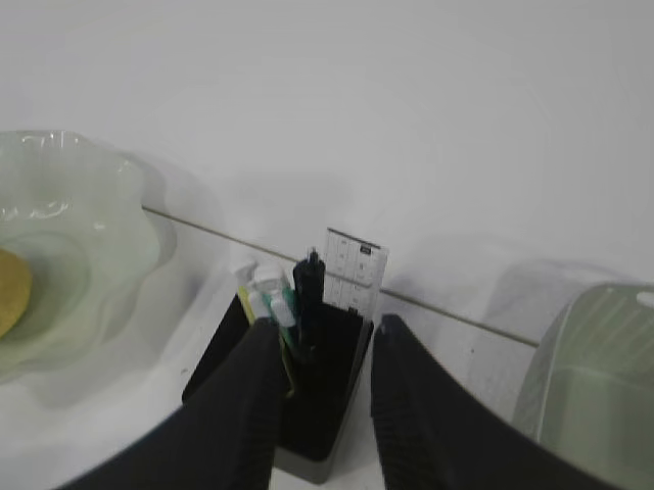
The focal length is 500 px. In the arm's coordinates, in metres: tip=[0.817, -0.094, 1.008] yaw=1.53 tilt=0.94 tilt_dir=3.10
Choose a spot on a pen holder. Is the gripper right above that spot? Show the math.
Pen holder: pixel (314, 413)
Where the gripper would land: (318, 444)
Error right in the picture ≈ -0.003 m
Error up in the picture ≈ 0.017 m
Picture right, in the arm's axes = (cos(yaw), sin(yaw)) = (cos(1.53), sin(1.53)) = (0.041, 0.999)
Picture up, in the arm's axes = (-sin(yaw), cos(yaw)) = (-0.999, 0.041)
Move = error right × picture right + error up × picture up = -0.003 × (0.041, 0.999) + 0.017 × (-0.999, 0.041) = (-0.017, -0.002) m
Goal = tip + move = (0.817, -0.094) + (-0.017, -0.002) = (0.800, -0.096) m
Length of the move = √((-0.017)² + (-0.002)²) = 0.017 m
Lined up (within 0.02 m)? 0.017 < 0.02, so yes
